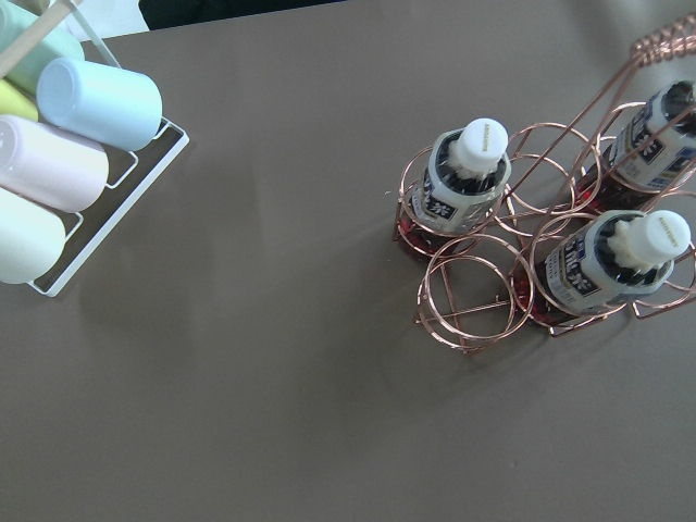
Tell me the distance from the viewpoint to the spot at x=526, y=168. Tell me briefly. In camera coordinates, the spot at x=526, y=168 has a depth of 56.0 cm.
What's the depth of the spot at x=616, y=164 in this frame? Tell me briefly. Measured from the camera, the spot at x=616, y=164 is 42.9 cm away.
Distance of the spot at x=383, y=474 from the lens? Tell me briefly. The spot at x=383, y=474 is at a depth of 46.8 cm.
